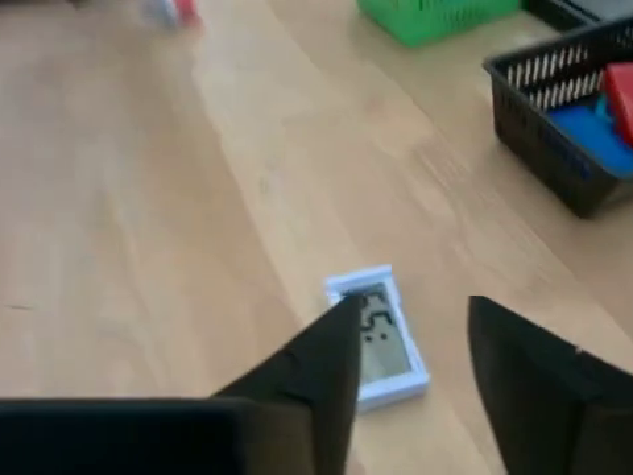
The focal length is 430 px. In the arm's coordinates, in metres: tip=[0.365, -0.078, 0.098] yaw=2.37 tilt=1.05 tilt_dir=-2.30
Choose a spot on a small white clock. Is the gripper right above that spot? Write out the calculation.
Small white clock: pixel (394, 376)
Spot straight below the gripper: (413, 429)
Offset right in the image ≈ -0.007 m
Offset up in the image ≈ 0.017 m
Image right, in the arm's axes = (cos(yaw), sin(yaw)) = (cos(2.37), sin(2.37)) = (-0.717, 0.697)
Image up, in the arm's axes = (-sin(yaw), cos(yaw)) = (-0.697, -0.717)
Move = offset right · image right + offset up · image up = -0.007 · (-0.717, 0.697) + 0.017 · (-0.697, -0.717) = (-0.007, -0.017) m
Target = tip + move = (0.365, -0.078) + (-0.007, -0.017) = (0.358, -0.095) m
Length of the move = √((-0.007)² + (-0.017)²) = 0.018 m
Lined up (within 0.02 m)? 0.018 < 0.02, so yes
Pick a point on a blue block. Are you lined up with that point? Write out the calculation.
Blue block: pixel (586, 127)
Spot straight below the gripper: (413, 429)
Offset right in the image ≈ 0.121 m
Offset up in the image ≈ 0.174 m
Image right, in the arm's axes = (cos(yaw), sin(yaw)) = (cos(2.37), sin(2.37)) = (-0.717, 0.697)
Image up, in the arm's axes = (-sin(yaw), cos(yaw)) = (-0.697, -0.717)
Move = offset right · image right + offset up · image up = 0.121 · (-0.717, 0.697) + 0.174 · (-0.697, -0.717) = (-0.208, -0.040) m
Target = tip + move = (0.365, -0.078) + (-0.208, -0.040) = (0.157, -0.118) m
Length of the move = √((-0.208)² + (-0.040)²) = 0.212 m
Lined up (within 0.02 m)? 0.212 ≥ 0.02, so no
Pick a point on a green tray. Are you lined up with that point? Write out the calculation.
Green tray: pixel (418, 20)
Spot straight below the gripper: (413, 429)
Offset right in the image ≈ 0.022 m
Offset up in the image ≈ 0.306 m
Image right, in the arm's axes = (cos(yaw), sin(yaw)) = (cos(2.37), sin(2.37)) = (-0.717, 0.697)
Image up, in the arm's axes = (-sin(yaw), cos(yaw)) = (-0.697, -0.717)
Move = offset right · image right + offset up · image up = 0.022 · (-0.717, 0.697) + 0.306 · (-0.697, -0.717) = (-0.229, -0.204) m
Target = tip + move = (0.365, -0.078) + (-0.229, -0.204) = (0.136, -0.282) m
Length of the move = √((-0.229)² + (-0.204)²) = 0.307 m
Lined up (within 0.02 m)? 0.307 ≥ 0.02, so no
